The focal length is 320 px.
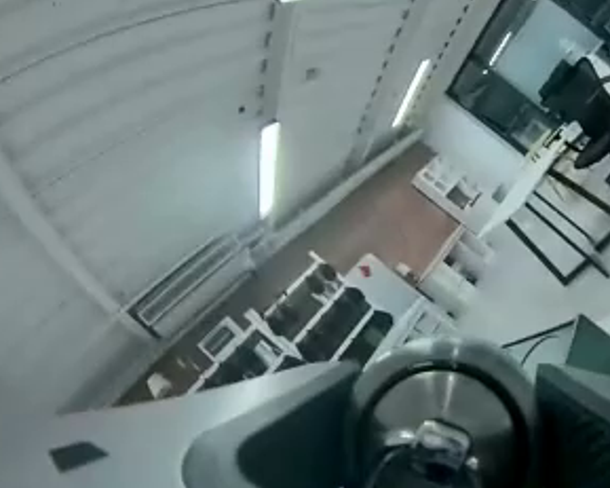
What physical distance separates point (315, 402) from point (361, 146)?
4.895 metres

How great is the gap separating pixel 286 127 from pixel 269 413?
353.8 cm

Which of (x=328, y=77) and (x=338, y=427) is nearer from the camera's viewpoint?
(x=338, y=427)

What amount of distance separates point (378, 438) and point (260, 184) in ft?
10.089

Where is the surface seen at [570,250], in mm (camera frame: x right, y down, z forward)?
(1999, 96, 1876)

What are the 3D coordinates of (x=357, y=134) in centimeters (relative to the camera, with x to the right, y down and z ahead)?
(71.5, -164.5, 466.6)

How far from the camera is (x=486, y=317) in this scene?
2857mm

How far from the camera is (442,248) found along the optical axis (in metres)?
4.202

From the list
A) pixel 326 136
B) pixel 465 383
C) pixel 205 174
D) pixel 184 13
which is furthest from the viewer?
pixel 326 136

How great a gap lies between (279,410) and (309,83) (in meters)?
3.389

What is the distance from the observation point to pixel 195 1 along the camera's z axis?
5.595 feet

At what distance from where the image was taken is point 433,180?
433.4cm

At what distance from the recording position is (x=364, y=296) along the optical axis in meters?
3.704

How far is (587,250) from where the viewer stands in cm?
161.5

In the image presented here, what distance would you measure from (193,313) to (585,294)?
3.932 metres

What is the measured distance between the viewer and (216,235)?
152.18 inches

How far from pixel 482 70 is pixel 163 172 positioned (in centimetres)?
404.7

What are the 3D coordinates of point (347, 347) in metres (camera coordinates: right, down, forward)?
(0.401, 1.107, 3.425)

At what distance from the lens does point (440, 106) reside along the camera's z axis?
161.62 inches

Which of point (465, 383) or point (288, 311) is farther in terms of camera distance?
point (288, 311)

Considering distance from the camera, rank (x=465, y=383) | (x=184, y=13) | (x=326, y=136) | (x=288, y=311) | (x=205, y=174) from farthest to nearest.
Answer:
(x=326, y=136)
(x=288, y=311)
(x=205, y=174)
(x=184, y=13)
(x=465, y=383)

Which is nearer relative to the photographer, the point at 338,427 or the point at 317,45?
the point at 338,427

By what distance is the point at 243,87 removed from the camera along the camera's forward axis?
2.550 m
